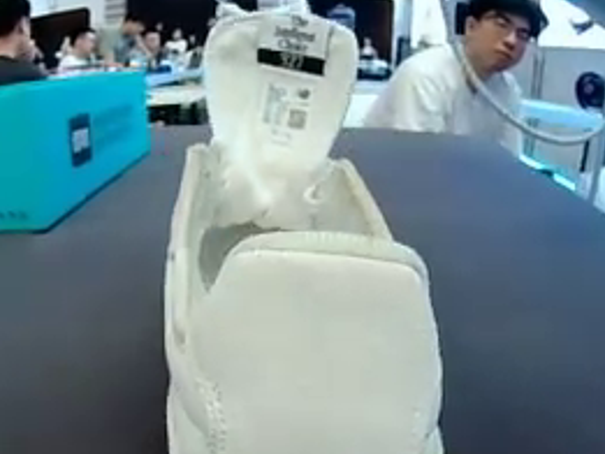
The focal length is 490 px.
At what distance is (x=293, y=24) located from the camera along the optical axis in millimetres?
216

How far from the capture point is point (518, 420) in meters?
0.206

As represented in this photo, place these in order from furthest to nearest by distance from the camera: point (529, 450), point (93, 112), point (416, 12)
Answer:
point (416, 12) → point (93, 112) → point (529, 450)

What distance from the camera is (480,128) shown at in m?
1.359

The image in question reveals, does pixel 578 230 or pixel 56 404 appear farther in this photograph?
pixel 578 230

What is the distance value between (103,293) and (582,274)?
1.256 feet

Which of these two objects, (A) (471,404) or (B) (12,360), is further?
(B) (12,360)

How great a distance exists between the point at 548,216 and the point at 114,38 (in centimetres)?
389.6

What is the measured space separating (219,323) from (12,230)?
43.9cm

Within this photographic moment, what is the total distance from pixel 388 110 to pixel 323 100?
1.218m

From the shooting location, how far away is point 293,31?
0.217 m

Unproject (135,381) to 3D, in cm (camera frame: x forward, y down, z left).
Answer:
(23.0, 7.6, 8.6)

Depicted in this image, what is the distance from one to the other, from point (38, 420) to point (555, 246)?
1.467ft

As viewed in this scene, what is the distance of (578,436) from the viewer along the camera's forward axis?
193 mm

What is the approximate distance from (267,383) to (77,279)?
30.1 centimetres

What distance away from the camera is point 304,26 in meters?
0.214

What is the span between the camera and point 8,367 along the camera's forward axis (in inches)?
9.21

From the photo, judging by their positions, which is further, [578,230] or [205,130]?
[205,130]

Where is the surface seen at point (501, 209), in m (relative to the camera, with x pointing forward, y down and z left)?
(0.533, -0.025, -0.228)

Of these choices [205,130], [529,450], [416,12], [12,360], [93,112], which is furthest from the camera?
[416,12]

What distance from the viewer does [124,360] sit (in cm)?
24.7

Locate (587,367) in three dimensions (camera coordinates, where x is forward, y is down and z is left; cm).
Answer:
(24.6, 7.8, -16.9)

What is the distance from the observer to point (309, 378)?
8.6cm
